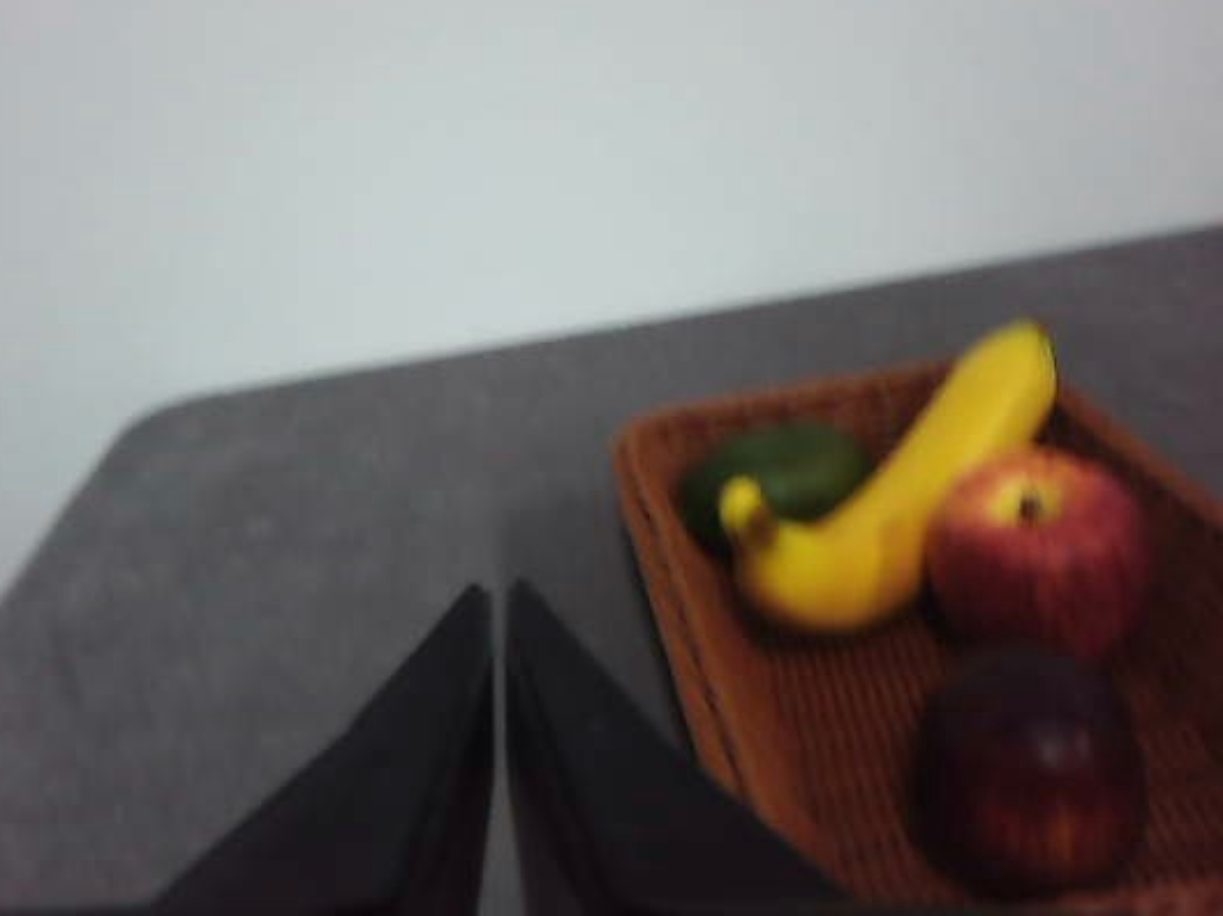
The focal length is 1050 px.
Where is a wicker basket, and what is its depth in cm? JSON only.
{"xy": [784, 729], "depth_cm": 36.1}
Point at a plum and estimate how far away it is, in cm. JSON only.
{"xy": [1032, 771], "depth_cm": 26.9}
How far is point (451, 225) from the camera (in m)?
0.73
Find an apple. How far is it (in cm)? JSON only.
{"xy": [1041, 553], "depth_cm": 33.5}
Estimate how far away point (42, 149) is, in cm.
69.3
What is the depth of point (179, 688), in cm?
46.0
